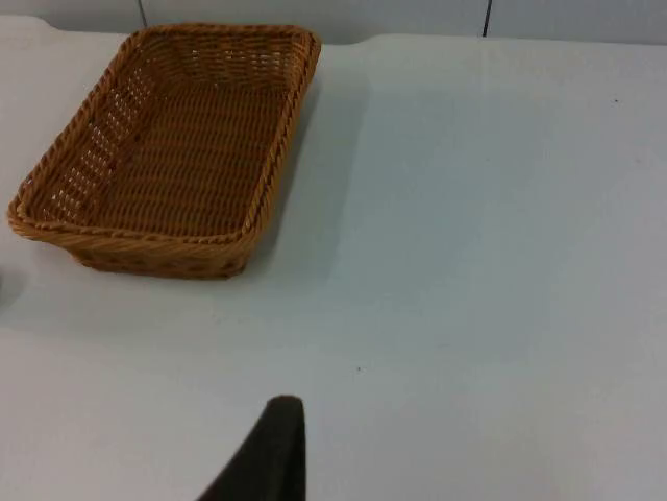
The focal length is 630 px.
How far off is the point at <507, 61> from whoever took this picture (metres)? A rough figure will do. 0.69 metres
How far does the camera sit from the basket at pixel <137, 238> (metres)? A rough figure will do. 0.45 metres
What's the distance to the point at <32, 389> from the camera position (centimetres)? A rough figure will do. 44 centimetres
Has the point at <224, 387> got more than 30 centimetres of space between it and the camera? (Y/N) Y
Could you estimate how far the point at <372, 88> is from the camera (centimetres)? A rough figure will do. 66 centimetres
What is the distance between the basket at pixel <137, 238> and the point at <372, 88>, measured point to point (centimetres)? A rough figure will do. 33 centimetres
